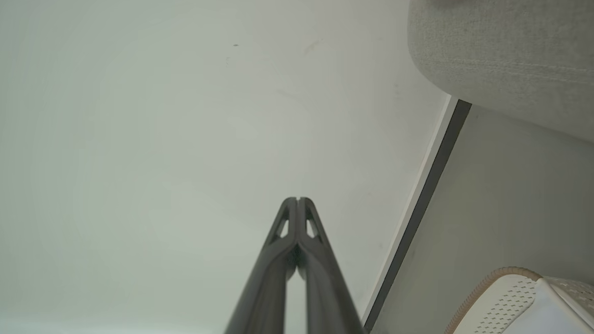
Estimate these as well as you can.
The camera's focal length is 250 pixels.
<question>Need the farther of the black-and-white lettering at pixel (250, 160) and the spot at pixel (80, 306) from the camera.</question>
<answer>I don't see any black-and-white lettering in this image.</answer>
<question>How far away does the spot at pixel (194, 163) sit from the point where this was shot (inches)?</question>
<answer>Somewhere near 25.9 in.</answer>
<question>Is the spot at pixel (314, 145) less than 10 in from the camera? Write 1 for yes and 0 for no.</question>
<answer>0</answer>
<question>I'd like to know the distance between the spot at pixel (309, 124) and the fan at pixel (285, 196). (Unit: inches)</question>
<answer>I can't see the fan here.</answer>
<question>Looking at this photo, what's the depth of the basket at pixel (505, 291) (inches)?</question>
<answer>Roughly 14.6 in from the viewpoint.</answer>
